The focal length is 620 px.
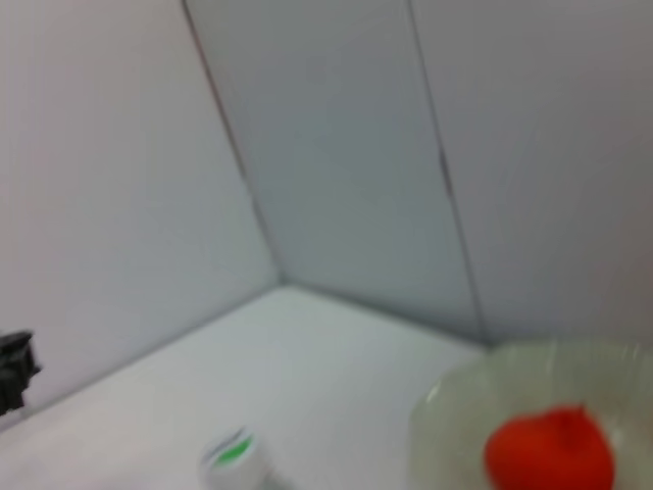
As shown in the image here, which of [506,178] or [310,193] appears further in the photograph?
[310,193]

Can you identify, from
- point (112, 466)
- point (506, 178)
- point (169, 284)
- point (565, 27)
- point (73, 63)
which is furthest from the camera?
point (169, 284)

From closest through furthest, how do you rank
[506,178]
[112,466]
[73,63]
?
[506,178] < [112,466] < [73,63]

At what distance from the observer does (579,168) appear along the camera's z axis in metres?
0.49

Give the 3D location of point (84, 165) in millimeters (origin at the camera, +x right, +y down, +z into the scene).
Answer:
(-313, -102, 782)

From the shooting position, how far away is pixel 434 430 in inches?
18.71

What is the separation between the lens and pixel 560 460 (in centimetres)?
39.1

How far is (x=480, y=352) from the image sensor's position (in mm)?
633

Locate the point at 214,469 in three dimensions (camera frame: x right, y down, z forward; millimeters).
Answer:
(-55, 104, 291)

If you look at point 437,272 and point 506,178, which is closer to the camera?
point 506,178

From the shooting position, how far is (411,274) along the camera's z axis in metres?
0.72

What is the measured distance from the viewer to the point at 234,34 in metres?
0.77

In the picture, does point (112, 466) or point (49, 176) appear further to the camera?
point (49, 176)

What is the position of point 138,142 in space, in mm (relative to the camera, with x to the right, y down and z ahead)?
(-257, -138, 819)

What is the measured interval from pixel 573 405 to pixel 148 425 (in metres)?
0.44

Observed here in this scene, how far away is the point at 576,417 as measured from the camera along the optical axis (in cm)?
42.8

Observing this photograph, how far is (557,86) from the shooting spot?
1.562 ft

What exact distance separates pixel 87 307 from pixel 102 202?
138mm

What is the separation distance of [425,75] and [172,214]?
439mm

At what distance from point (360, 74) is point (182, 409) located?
1.347ft

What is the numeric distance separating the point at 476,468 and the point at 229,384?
0.34 metres

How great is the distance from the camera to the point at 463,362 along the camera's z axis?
2.044 feet

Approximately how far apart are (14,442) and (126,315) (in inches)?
7.83
